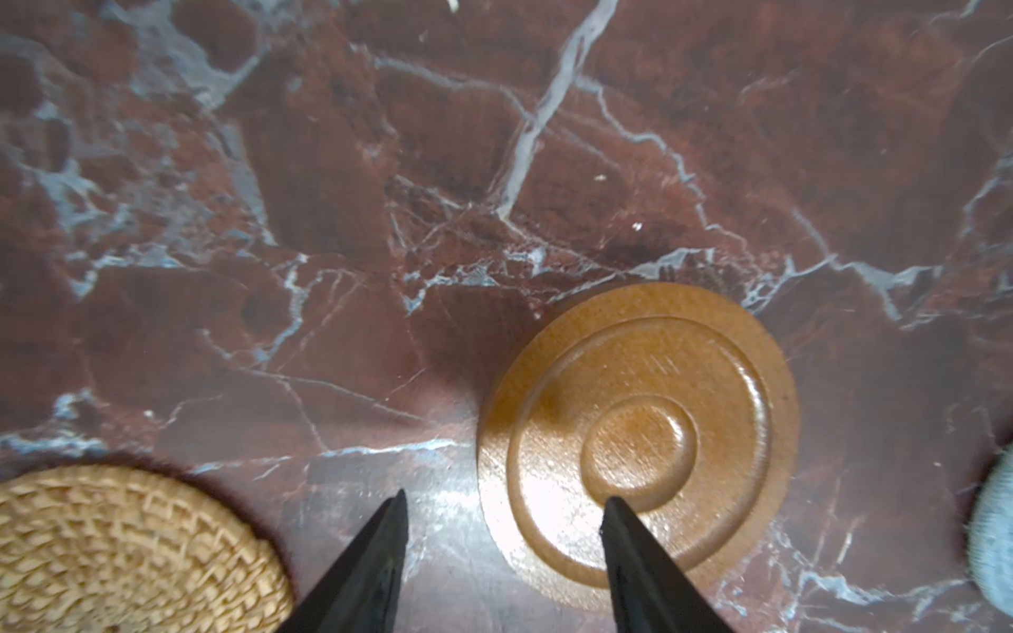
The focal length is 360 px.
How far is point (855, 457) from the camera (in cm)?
13.9
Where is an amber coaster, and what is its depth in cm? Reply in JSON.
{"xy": [645, 405], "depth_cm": 11.6}
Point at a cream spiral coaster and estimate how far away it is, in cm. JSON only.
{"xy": [124, 555], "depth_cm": 10.8}
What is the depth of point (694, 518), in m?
0.126
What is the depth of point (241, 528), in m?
0.112
